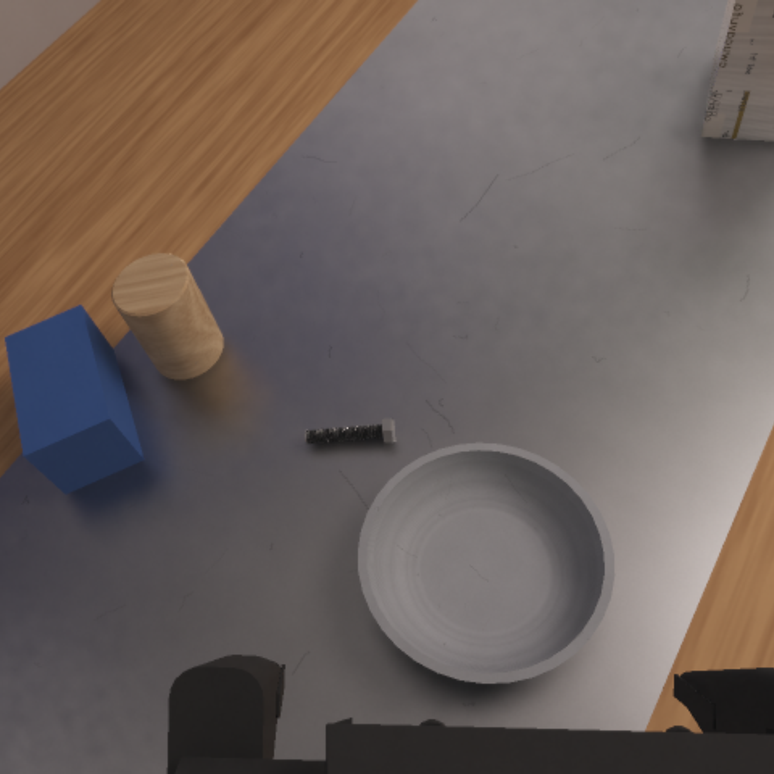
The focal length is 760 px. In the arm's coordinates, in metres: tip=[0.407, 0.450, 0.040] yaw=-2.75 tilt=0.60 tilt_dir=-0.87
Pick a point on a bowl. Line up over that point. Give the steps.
Bowl: at (486, 563)
Going straight down, the gripper lands at: (487, 750)
Offset right in the picture ≈ 0.006 m
Offset up in the picture ≈ 0.058 m
Picture right, in the arm's axes = (cos(yaw), sin(yaw)) = (cos(-2.75), sin(-2.75)) = (-0.924, -0.382)
Picture up, in the arm's axes = (-sin(yaw), cos(yaw)) = (0.382, -0.924)
Move = offset right × picture right + offset up × picture up = 0.006 × (-0.924, -0.382) + 0.058 × (0.382, -0.924) = (0.017, -0.056) m
Goal = tip + move = (0.407, 0.450) + (0.017, -0.056) = (0.424, 0.394) m
Distance to move = √(0.017² + (-0.056)²) = 0.059 m
Lined up already (within 0.02 m)? 0.059 ≥ 0.02, so no
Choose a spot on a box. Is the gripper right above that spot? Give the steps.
Box: at (773, 66)
Going straight down, the gripper lands at: (487, 750)
Offset right in the picture ≈ 0.142 m
Offset up in the picture ≈ 0.253 m
Picture right, in the arm's axes = (cos(yaw), sin(yaw)) = (cos(-2.75), sin(-2.75)) = (-0.924, -0.382)
Picture up, in the arm's axes = (-sin(yaw), cos(yaw)) = (0.382, -0.924)
Move = offset right × picture right + offset up × picture up = 0.142 × (-0.924, -0.382) + 0.253 × (0.382, -0.924) = (-0.035, -0.288) m
Goal = tip + move = (0.407, 0.450) + (-0.035, -0.288) = (0.372, 0.162) m
Distance to move = √((-0.035)² + (-0.288)²) = 0.290 m
Lined up (within 0.02 m)? 0.290 ≥ 0.02, so no
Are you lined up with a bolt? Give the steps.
Bolt: at (353, 432)
Going straight down, the gripper lands at: (487, 750)
Offset right in the picture ≈ -0.040 m
Offset up in the picture ≈ 0.113 m
Picture right, in the arm's axes = (cos(yaw), sin(yaw)) = (cos(-2.75), sin(-2.75)) = (-0.924, -0.382)
Picture up, in the arm's axes = (-sin(yaw), cos(yaw)) = (0.382, -0.924)
Move = offset right × picture right + offset up × picture up = -0.040 × (-0.924, -0.382) + 0.113 × (0.382, -0.924) = (0.080, -0.089) m
Goal = tip + move = (0.407, 0.450) + (0.080, -0.089) = (0.487, 0.361) m
Distance to move = √(0.080² + (-0.089)²) = 0.120 m
Lined up (within 0.02 m)? 0.120 ≥ 0.02, so no
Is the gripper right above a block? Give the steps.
Block: at (71, 400)
Going straight down, the gripper lands at: (487, 750)
Offset right in the picture ≈ -0.149 m
Offset up in the picture ≈ 0.122 m
Picture right, in the arm's axes = (cos(yaw), sin(yaw)) = (cos(-2.75), sin(-2.75)) = (-0.924, -0.382)
Picture up, in the arm's axes = (-sin(yaw), cos(yaw)) = (0.382, -0.924)
Move = offset right × picture right + offset up × picture up = -0.149 × (-0.924, -0.382) + 0.122 × (0.382, -0.924) = (0.184, -0.056) m
Goal = tip + move = (0.407, 0.450) + (0.184, -0.056) = (0.591, 0.394) m
Distance to move = √(0.184² + (-0.056)²) = 0.192 m
Lined up (within 0.02 m)? 0.192 ≥ 0.02, so no
